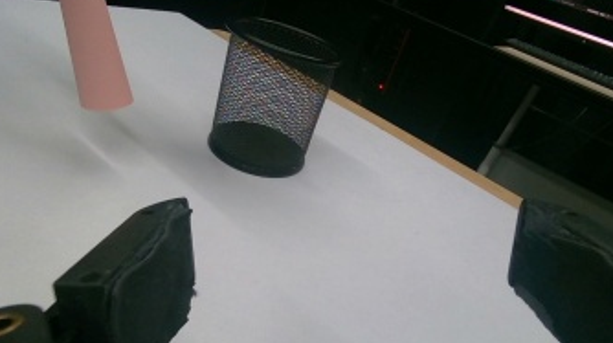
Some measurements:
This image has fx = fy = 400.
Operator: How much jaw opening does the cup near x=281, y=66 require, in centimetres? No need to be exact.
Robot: About 8 centimetres.
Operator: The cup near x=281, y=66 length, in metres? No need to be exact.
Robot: 0.12 metres or so.
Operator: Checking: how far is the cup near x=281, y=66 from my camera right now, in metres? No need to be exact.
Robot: Estimated at 0.27 metres.
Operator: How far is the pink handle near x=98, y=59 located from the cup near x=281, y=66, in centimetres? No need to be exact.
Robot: Estimated: 11 centimetres.
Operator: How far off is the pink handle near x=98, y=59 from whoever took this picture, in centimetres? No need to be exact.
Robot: Approximately 23 centimetres.
